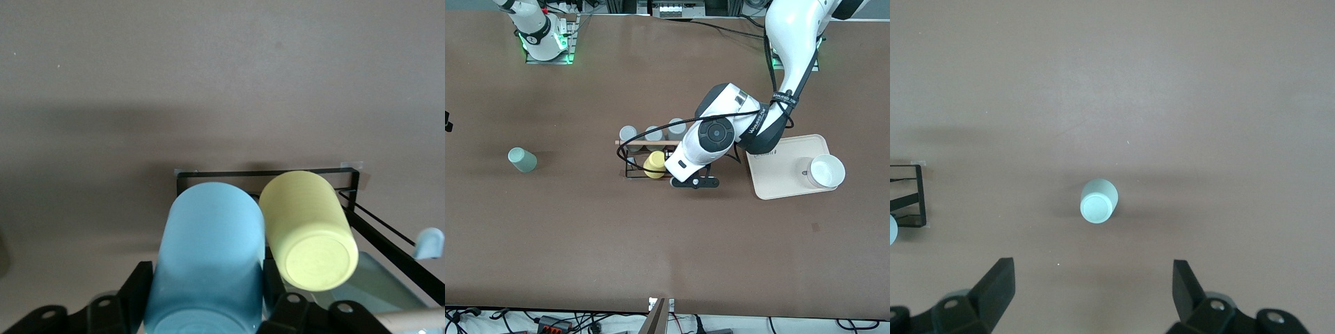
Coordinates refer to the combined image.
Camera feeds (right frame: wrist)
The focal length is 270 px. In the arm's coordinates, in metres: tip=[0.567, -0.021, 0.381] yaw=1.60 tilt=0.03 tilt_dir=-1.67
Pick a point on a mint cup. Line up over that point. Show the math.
Mint cup: at (1098, 201)
Spot straight below the gripper: (1112, 176)
Error right in the image ≈ -0.023 m
Error up in the image ≈ -0.033 m
Image right, in the arm's axes = (cos(yaw), sin(yaw)) = (cos(1.60), sin(1.60)) = (-0.029, 1.000)
Image up, in the arm's axes = (-sin(yaw), cos(yaw)) = (-1.000, -0.029)
Move = error right × image right + error up × image up = -0.023 × (-0.029, 1.000) + (-0.033) × (-1.000, -0.029) = (0.034, -0.022) m
Goal = tip + move = (0.567, -0.021) + (0.034, -0.022) = (0.601, -0.043) m
Length of the move = √(0.034² + (-0.022)²) = 0.040 m
Lined up before the move (within 0.02 m)? 0.040 ≥ 0.02, so no
